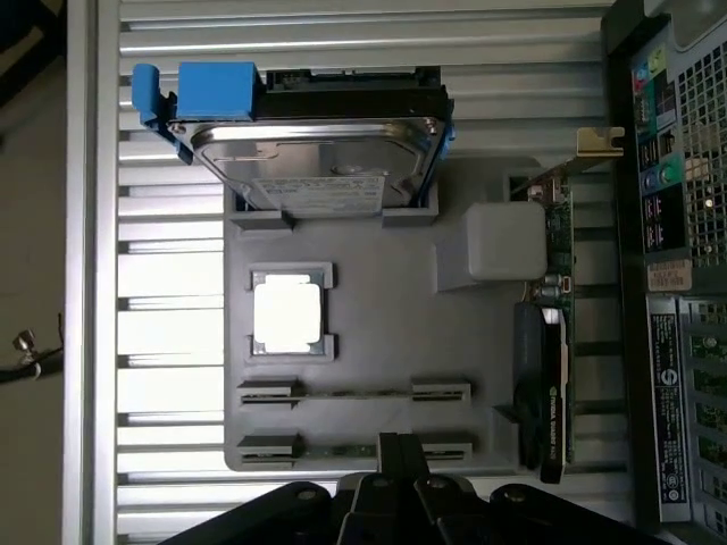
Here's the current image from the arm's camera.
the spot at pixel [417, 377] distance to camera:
12 inches
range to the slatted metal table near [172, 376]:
12 inches
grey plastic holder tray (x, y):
[374, 329]
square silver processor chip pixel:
[287, 315]
